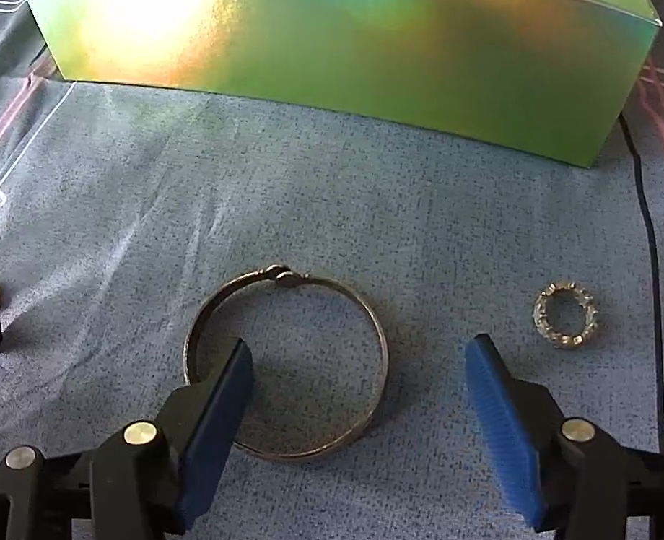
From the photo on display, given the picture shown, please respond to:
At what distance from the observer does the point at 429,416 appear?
11.9cm

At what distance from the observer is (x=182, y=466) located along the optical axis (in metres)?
0.071

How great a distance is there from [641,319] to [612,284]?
1.7cm

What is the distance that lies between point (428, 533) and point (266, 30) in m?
0.171

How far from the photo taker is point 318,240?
0.148m

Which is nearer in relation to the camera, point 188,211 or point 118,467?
point 118,467

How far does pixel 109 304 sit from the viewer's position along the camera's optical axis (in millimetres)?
140

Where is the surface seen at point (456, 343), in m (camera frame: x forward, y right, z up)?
(0.128, 0.037, -0.023)

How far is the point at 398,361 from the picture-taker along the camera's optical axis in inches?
5.00

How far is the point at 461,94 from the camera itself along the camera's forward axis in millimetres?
146

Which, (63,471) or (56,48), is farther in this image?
(56,48)

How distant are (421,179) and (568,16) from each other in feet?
0.257

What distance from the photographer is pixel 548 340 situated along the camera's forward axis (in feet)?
0.406

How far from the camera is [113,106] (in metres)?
0.191

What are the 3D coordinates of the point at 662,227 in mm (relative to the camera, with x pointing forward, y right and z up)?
(139, 130, 14)

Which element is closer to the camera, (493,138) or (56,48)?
(493,138)

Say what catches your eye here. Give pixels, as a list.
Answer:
- silver bangle [286,361]

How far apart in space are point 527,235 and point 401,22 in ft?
0.277
